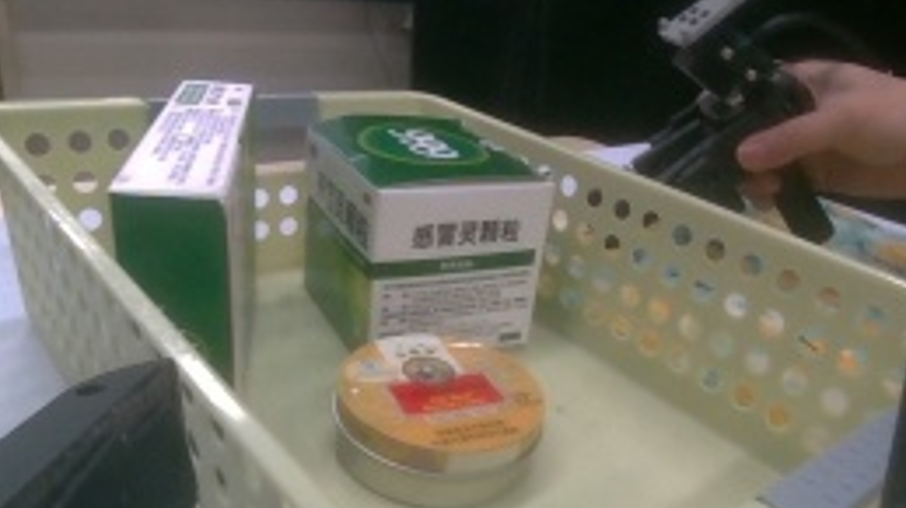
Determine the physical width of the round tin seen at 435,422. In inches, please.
2.6 in
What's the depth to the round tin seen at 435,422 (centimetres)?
23.9 cm
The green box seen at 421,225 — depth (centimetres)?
28.2 cm
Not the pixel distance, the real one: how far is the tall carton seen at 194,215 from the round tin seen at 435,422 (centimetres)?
9.5 cm
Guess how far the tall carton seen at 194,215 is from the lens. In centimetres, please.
19.3 cm
